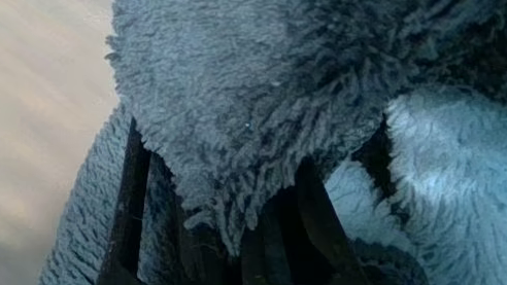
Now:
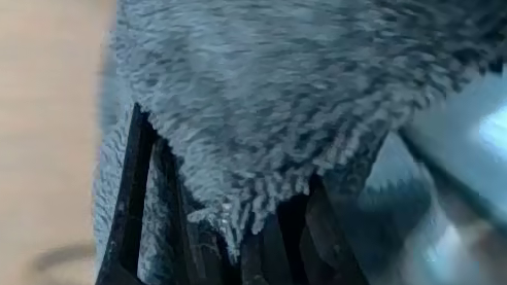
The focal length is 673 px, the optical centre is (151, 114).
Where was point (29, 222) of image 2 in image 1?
out of view
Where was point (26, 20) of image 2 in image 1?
out of view
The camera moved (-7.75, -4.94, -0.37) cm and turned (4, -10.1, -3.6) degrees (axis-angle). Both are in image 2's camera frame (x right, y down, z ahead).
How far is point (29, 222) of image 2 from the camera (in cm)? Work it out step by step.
Same point in image 1: out of view, so can't triangulate
Depth ≈ 25.1 cm
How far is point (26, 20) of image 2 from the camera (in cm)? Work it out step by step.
Same point in image 1: out of view, so can't triangulate
Depth ≈ 24.5 cm
